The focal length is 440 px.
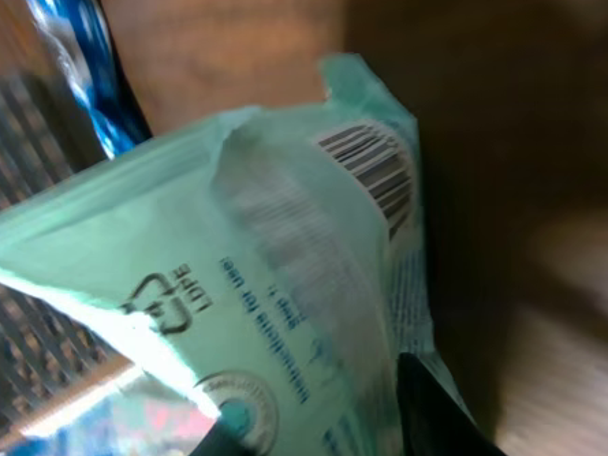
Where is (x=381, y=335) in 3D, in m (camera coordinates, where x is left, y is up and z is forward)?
(-0.015, -0.020, 0.082)

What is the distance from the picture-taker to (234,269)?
0.07 meters

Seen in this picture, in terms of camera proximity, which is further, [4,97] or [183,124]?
[4,97]

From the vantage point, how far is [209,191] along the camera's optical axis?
0.08 metres

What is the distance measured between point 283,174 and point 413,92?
3.0cm

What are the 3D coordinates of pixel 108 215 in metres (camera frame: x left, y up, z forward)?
(0.032, 0.002, 0.074)

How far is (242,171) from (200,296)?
24mm

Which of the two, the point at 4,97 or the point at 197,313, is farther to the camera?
the point at 4,97

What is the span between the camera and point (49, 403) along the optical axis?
21.52 inches

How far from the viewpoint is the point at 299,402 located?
71mm

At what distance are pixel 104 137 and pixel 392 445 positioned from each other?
274mm

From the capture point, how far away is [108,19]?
0.25 meters

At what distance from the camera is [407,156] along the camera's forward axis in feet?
0.30

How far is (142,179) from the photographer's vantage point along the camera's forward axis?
0.255 feet

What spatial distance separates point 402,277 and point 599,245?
38 millimetres

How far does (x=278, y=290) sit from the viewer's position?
0.238ft

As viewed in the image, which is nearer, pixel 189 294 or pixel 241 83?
pixel 189 294

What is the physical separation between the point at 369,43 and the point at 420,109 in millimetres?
17

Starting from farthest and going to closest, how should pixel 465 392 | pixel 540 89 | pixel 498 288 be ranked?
pixel 465 392 > pixel 498 288 > pixel 540 89

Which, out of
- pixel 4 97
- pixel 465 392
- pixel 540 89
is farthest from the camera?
pixel 4 97

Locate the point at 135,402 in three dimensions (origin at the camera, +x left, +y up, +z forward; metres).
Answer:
(0.365, -0.380, 0.979)

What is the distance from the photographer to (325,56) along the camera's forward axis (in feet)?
0.33

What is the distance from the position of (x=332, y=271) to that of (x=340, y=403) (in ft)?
0.07
